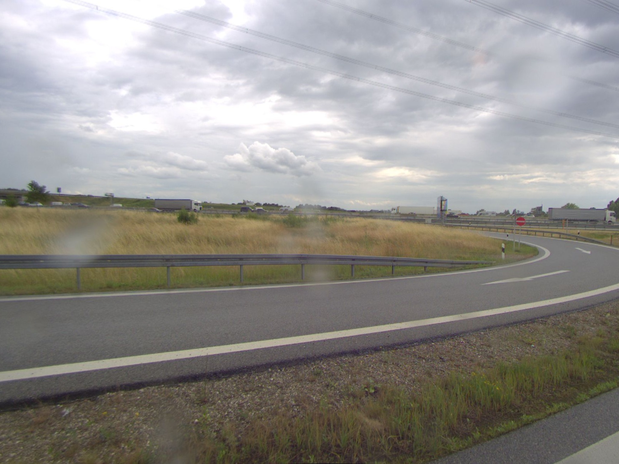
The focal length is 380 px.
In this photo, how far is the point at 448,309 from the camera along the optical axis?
22.0ft

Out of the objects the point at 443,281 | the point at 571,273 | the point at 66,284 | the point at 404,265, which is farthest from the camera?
the point at 404,265

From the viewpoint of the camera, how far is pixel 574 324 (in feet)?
19.6

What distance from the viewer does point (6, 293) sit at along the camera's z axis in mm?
8268

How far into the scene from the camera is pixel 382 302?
742cm

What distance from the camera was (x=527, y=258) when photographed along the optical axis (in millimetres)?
20090

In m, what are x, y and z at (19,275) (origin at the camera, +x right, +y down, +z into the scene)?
(-8.25, 1.20, 11.35)

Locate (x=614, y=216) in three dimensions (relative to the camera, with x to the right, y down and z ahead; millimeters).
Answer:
(24336, -1172, 29057)

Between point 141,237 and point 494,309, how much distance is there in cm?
1836

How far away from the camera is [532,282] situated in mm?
10615

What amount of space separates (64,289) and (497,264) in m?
16.3

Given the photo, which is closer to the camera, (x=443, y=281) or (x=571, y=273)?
(x=443, y=281)

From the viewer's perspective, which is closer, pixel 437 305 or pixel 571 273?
pixel 437 305

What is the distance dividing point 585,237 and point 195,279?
44425 mm

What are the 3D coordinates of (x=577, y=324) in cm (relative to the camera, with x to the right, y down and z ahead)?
(438, 145, 598)

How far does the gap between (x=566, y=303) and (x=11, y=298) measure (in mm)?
10946

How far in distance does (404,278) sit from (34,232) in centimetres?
1809

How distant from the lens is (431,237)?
3014cm

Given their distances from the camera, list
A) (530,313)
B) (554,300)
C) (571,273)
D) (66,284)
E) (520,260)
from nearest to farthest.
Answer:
(530,313) → (554,300) → (66,284) → (571,273) → (520,260)

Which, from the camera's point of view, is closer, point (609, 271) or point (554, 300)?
point (554, 300)

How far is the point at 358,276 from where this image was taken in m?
12.9

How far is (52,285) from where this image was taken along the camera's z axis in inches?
375

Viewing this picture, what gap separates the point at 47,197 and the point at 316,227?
6527cm
